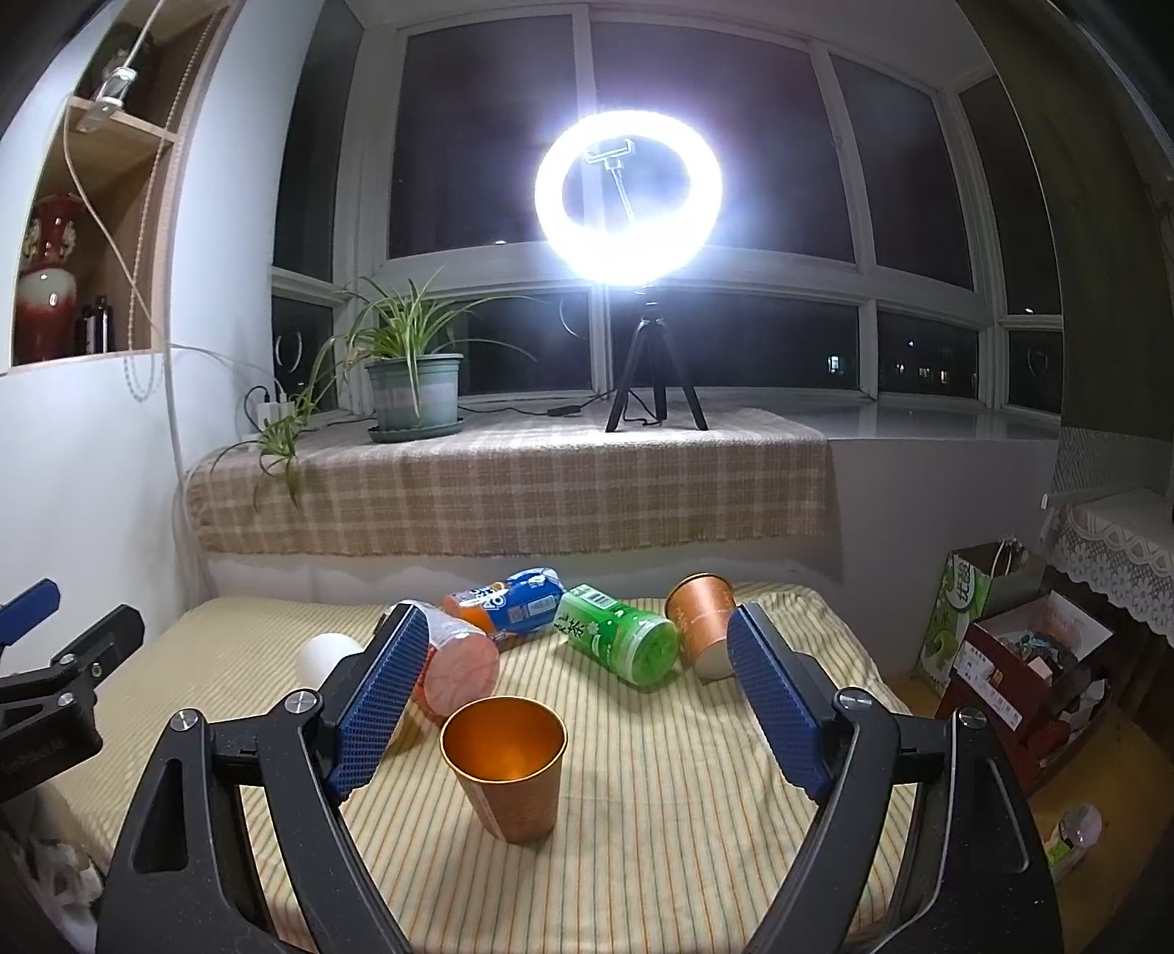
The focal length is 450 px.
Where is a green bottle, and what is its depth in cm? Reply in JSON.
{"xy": [633, 643], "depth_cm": 35.8}
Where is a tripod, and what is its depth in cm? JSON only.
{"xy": [654, 336], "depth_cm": 56.0}
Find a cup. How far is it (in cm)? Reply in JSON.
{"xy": [503, 746], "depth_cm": 25.1}
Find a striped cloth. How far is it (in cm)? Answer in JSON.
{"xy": [670, 849], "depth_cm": 20.8}
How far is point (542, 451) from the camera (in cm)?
50.7
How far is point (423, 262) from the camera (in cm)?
112.8
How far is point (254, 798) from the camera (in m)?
0.211
